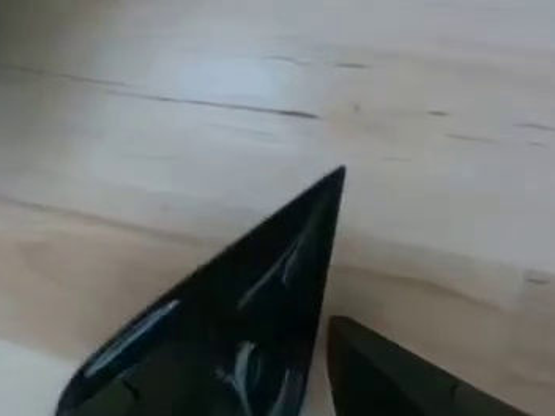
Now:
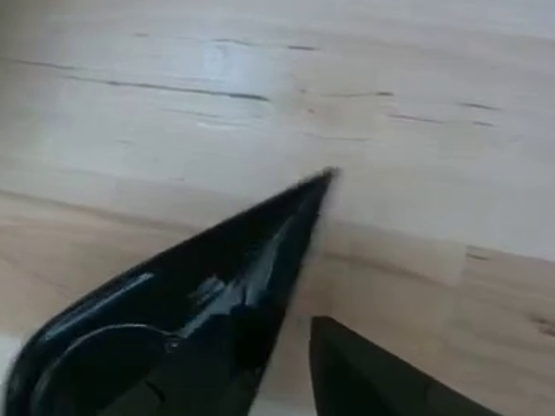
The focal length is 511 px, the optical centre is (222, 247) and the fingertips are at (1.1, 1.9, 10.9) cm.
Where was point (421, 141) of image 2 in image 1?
[474, 160]
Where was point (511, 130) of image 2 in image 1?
out of view
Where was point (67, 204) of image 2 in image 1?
[111, 220]
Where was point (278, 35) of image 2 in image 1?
[327, 53]
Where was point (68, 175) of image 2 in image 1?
[114, 192]
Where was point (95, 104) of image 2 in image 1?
[143, 120]
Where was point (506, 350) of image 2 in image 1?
out of view
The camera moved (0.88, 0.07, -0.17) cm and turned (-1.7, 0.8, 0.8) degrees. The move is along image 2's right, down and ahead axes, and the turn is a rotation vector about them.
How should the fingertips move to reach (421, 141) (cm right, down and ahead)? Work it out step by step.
In image 1: (474, 160)
Lens distortion: small
With the camera's turn undone = (474, 160) rotated by (1.7, -0.8, -0.8) degrees = (465, 141)
Disparity in x = 465 - 421 = 44 px
Pixels from centre = 465 - 222 = 243 px
Depth = (focal length * move right - pixels from centre * move ahead) / disparity = (511 * 0.88 - 243 * (-0.17)) / 44 = (449.68 - (-41.31)) / 44 = 490.99 / 44 = 11.2 cm
Right of the camera = (x - centre x) * depth / focal length = (421 - 222) * 11.2 / 511 = 4.4 cm
Down from the camera = (y - centre y) * depth / focal length = (141 - 247) * 11.2 / 511 = -2.3 cm
Offset = (right, down, depth) - fingertips = (4.4, -2.3, 11.2) - (1.1, 1.9, 10.9) = (3.3, -4.2, 0.3) cm
Would the fingertips close on that exact spot? no
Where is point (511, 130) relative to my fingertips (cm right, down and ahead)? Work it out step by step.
In image 1: out of view, so can't triangulate
Depth by eye ~ 10.2 cm
Right of the camera = (x - centre x) * depth / focal length = (511 - 222) * 10.2 / 511 = 5.8 cm
Down from the camera = (y - centre y) * depth / focal length = (130 - 247) * 10.2 / 511 = -2.3 cm
Offset = (right, down, depth) - fingertips = (5.8, -2.3, 10.2) - (1.1, 1.9, 10.9) = (4.7, -4.2, -0.7) cm
Would the fingertips close on that exact spot? no
